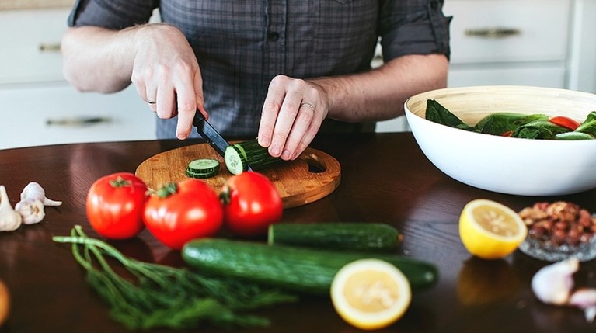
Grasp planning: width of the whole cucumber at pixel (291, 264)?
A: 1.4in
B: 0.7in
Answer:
A: 1.4in
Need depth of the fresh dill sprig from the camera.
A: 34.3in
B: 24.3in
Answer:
A: 34.3in
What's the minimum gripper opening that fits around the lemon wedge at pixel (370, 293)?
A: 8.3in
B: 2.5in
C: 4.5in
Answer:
B: 2.5in
